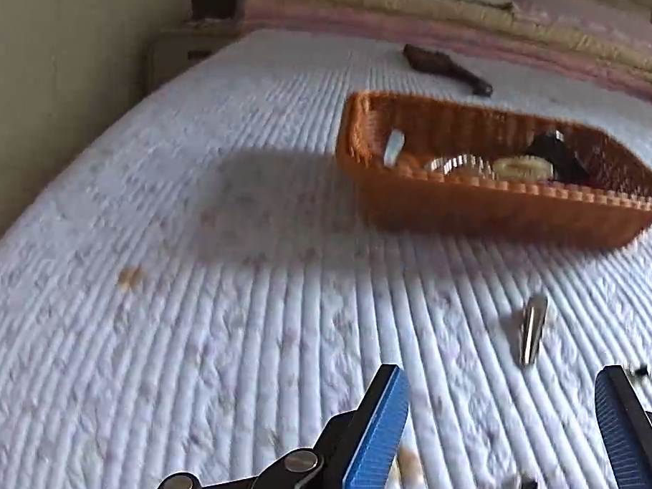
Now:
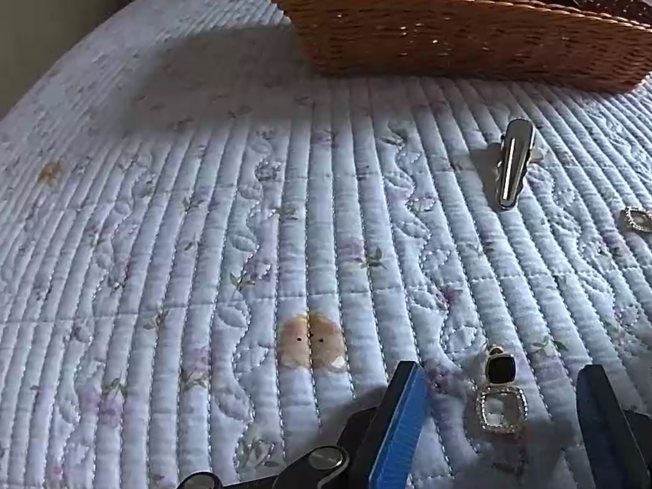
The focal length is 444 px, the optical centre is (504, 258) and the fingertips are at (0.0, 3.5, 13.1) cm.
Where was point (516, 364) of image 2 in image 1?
[537, 484]
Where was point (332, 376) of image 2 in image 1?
out of view
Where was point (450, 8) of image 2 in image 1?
[489, 194]
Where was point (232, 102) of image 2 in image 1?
[300, 244]
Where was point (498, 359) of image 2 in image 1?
[527, 482]
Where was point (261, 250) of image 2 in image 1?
[351, 392]
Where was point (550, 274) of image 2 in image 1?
[559, 420]
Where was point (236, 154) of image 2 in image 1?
[313, 301]
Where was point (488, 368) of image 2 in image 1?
[521, 486]
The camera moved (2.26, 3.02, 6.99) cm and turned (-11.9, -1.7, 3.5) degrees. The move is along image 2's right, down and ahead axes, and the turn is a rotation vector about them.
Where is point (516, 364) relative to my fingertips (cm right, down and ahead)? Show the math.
Same point in image 1: (537, 484)
Lens distortion: too large to triangulate
Estimated depth ≈ 13.7 cm
Right of the camera = (x - centre x) · depth / focal length = (516 - 504) · 13.7 / 444 = 0.4 cm
Down from the camera = (y - centre y) · depth / focal length = (364 - 258) · 13.7 / 444 = 3.3 cm
From the fingertips = (right, down, depth) - fingertips = (0.4, 3.3, 13.7) - (0.0, 3.5, 13.1) = (0.4, -0.2, 0.6) cm
Between the fingers? maybe
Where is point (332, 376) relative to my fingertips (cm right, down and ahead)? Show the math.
Same point in image 1: out of view, so can't triangulate
Estimated depth ≈ 11.9 cm
Right of the camera ≈ -5.0 cm
Down from the camera ≈ 3.5 cm
From the fingertips = (right, down, depth) - fingertips = (-5.0, 3.5, 11.9) - (0.0, 3.5, 13.1) = (-5.0, 0.0, -1.2) cm
Between the fingers? no
